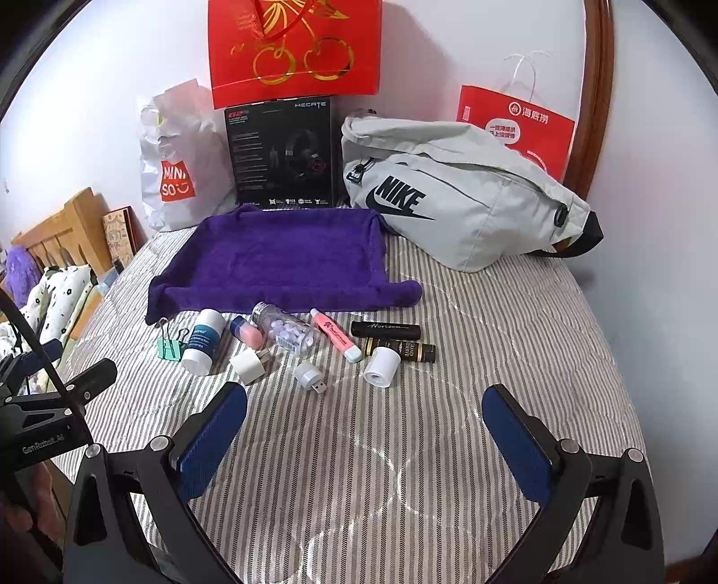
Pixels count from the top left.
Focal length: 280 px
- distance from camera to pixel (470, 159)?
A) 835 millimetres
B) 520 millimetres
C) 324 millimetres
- C)
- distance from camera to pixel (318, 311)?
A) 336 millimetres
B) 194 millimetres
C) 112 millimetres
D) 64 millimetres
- A)
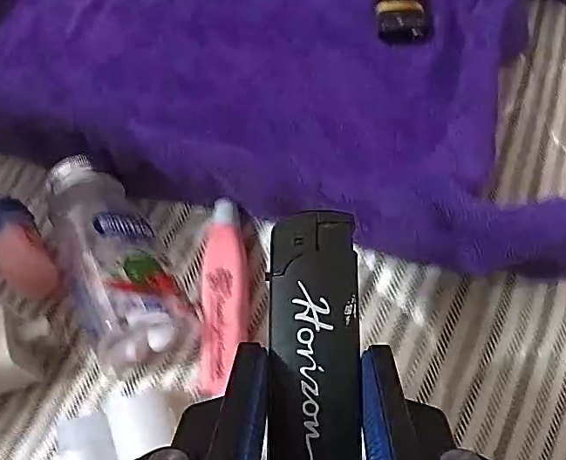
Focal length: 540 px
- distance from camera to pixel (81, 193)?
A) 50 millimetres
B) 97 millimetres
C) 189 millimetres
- C)
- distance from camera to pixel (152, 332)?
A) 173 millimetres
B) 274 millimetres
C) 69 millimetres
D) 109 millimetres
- A)
